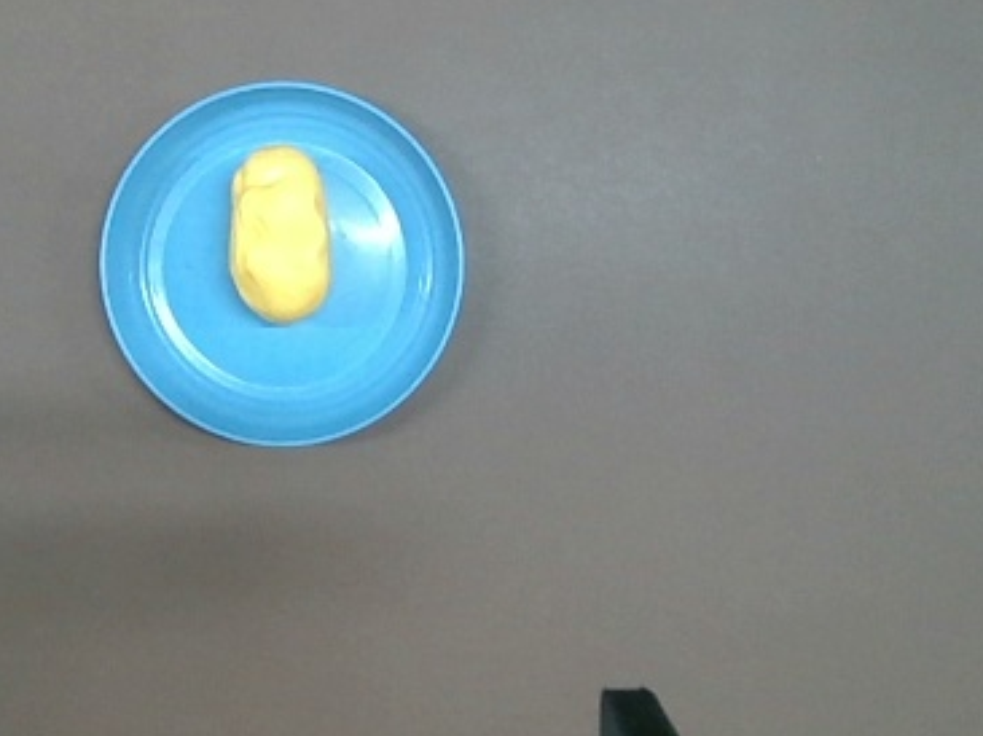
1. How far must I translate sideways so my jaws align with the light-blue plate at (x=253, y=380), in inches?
1.8 in to the left
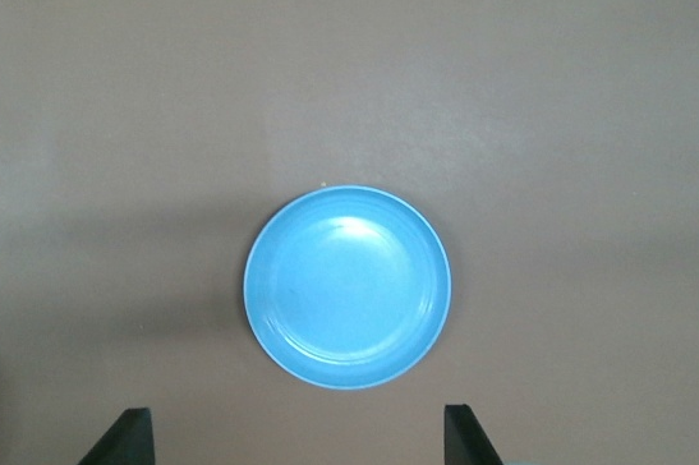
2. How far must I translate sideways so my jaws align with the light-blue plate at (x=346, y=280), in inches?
1.1 in to the right
